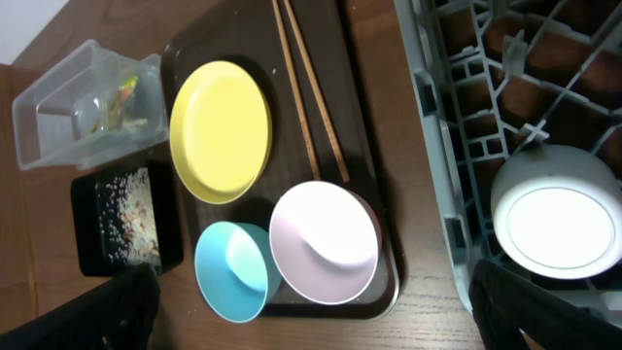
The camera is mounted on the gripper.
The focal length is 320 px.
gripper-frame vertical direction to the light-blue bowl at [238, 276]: down
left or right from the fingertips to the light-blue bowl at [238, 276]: left
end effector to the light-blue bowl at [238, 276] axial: 25.7 centimetres
